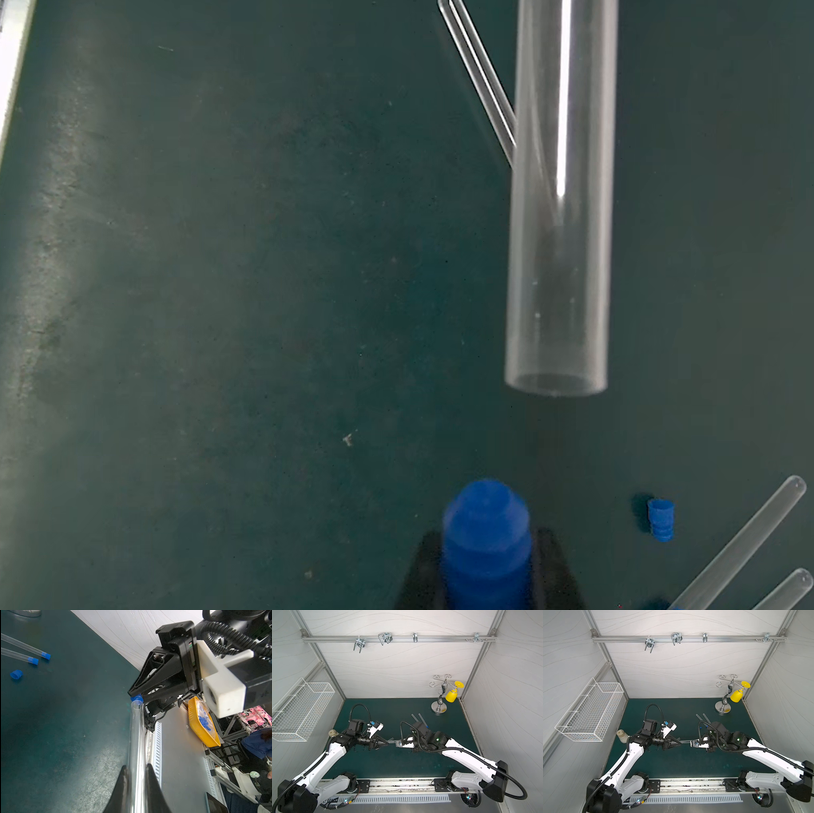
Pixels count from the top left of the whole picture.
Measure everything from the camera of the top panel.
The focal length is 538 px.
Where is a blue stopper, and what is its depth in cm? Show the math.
Position in the image: (487, 562)
Edges: (441, 566), (530, 569)
Size in pixels = sqrt((530 - 441)^2 + (569 - 566)^2) = 89 px
Actual size: about 1.4 cm
Distance from the camera = focal length * actual size / size in pixels = 538 * 1.4 / 89 = 8.5 cm
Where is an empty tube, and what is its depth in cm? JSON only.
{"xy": [475, 66], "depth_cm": 34.0}
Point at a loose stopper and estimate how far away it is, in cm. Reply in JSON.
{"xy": [657, 518], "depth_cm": 35.5}
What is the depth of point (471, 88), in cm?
33.7
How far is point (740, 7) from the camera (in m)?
0.46
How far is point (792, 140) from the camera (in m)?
0.47
